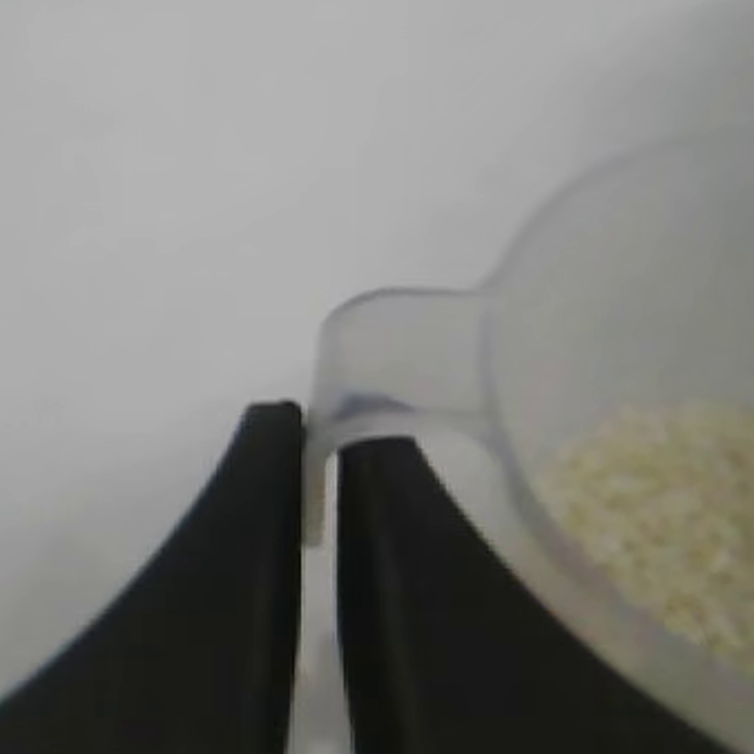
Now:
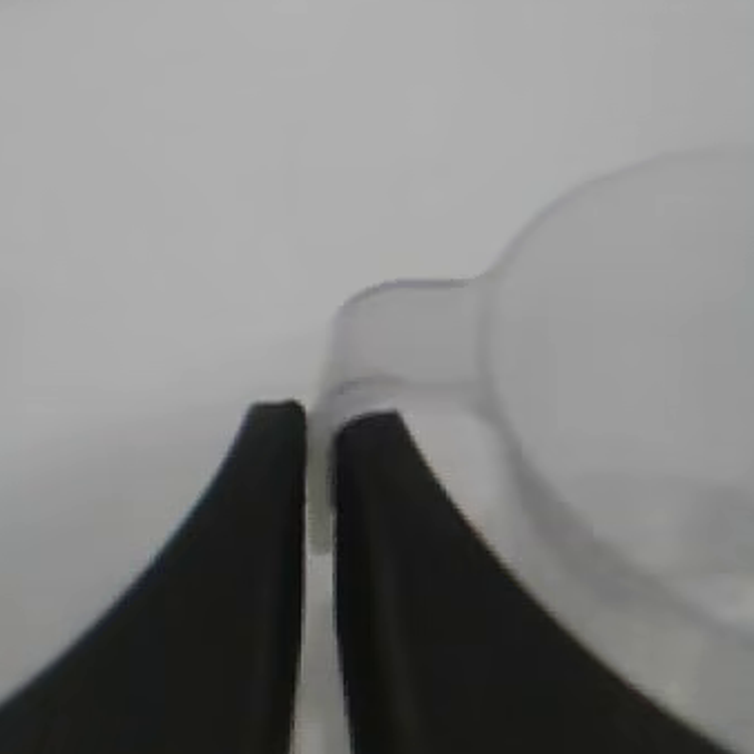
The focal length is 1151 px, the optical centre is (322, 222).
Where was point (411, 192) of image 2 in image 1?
[144, 239]
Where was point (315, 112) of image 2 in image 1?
[48, 173]
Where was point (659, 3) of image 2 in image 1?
[371, 23]
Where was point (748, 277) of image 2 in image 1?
[459, 272]
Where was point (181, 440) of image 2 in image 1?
out of view
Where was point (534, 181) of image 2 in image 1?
[260, 211]
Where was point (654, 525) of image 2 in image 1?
hidden
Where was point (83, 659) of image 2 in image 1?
on the gripper
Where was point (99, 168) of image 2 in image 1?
out of view
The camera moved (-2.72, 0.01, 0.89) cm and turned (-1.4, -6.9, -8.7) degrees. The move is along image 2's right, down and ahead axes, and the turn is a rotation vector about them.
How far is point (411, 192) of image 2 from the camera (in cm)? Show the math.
Match in image 1: (144, 239)
Lens distortion: small
Without the rotation = (144, 239) rotated by (1.4, 6.9, 8.7) degrees = (285, 195)
Shift in x = 285 - 411 = -126 px
Pixels from centre = 285 - 322 = -37 px
Depth = (focal length · move right - pixels from centre · move ahead) / shift = (1151 · (-2.72) - (-37) · 0.89) / (-126) = (-3130.72 - (-32.93)) / (-126) = -3097.79 / (-126) = 24.6 cm
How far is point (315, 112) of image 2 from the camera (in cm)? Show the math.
Match in image 1: (48, 173)
Lens distortion: small
Without the rotation = (48, 173) rotated by (1.4, 6.9, 8.7) degrees = (203, 116)
Shift in x = 203 - 315 = -112 px
Pixels from centre = 203 - 322 = -119 px
Depth = (focal length · move right - pixels from centre · move ahead) / shift = (1151 · (-2.72) - (-119) · 0.89) / (-112) = (-3130.72 - (-105.91)) / (-112) = -3024.81 / (-112) = 27.0 cm
